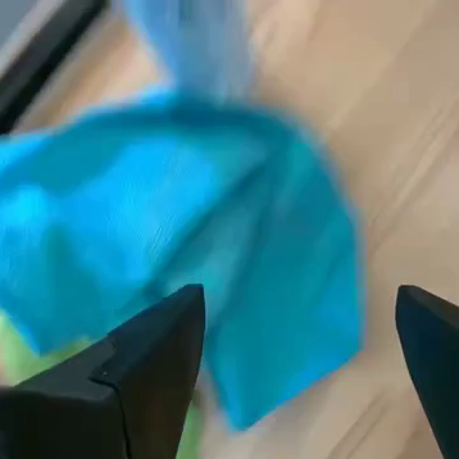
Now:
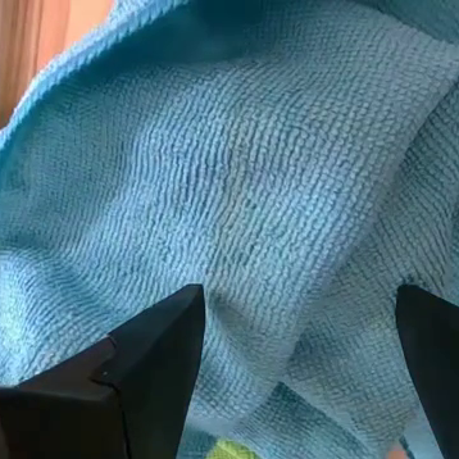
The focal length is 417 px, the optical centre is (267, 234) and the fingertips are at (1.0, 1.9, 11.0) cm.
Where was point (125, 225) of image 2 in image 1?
[103, 189]
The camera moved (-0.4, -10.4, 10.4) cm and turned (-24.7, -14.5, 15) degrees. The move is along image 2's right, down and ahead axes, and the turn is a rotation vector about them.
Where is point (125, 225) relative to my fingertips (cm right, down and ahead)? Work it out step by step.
Match in image 1: (103, 189)
Lens distortion: small
Corrected for the turn = (103, 189) rotated by (24.7, 14.5, -15) degrees = (173, 33)
Shift in y = 33 − 225 = -192 px
Pixels from centre = 33 − 234 = -201 px
Depth = (focal length × move down − pixels from centre × move ahead) ÷ shift = (417 × (-10.4) − (-201) × 10.4) ÷ (-192) = (-4336.8 − (-2090.4)) ÷ (-192) = -2246.4 ÷ (-192) = 11.7 cm
Right of the camera = (x − centre x) × depth ÷ focal length = (125 − 267) × 11.7 ÷ 417 = -4.0 cm
Down from the camera = (y − centre y) × depth ÷ focal length = (225 − 234) × 11.7 ÷ 417 = -0.3 cm
Offset = (right, down, depth) − fingertips = (-4.0, -0.3, 11.7) − (1.0, 1.9, 11.0) = (-5.0, -2.2, 0.7) cm
Is that point where the fingertips would close? no
